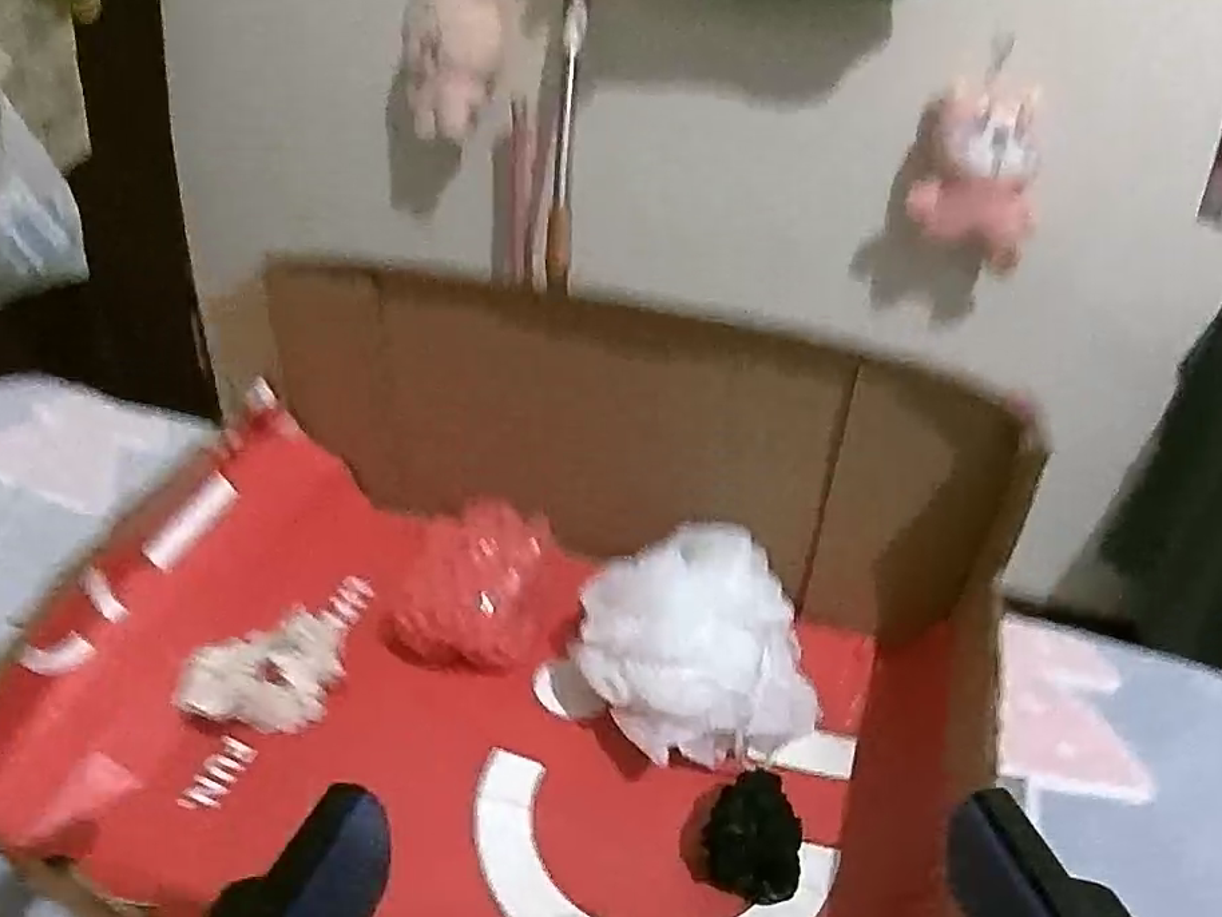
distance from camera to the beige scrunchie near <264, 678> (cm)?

30.7 cm

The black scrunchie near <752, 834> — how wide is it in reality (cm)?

3.6 cm

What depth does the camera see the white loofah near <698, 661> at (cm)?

29.0 cm

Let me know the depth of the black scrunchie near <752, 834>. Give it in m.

0.264 m

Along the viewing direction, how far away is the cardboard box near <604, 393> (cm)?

33.9 cm

